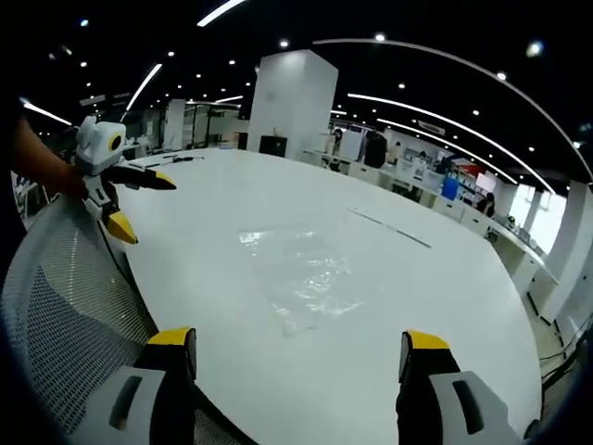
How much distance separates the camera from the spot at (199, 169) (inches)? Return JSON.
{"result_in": 32.6}
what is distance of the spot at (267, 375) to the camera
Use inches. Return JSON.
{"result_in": 6.2}
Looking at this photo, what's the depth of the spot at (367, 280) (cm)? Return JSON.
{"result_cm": 31.7}
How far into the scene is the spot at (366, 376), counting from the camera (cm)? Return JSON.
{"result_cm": 16.5}
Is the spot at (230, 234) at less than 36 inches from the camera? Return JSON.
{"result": true}
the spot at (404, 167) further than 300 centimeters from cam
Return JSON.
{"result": false}
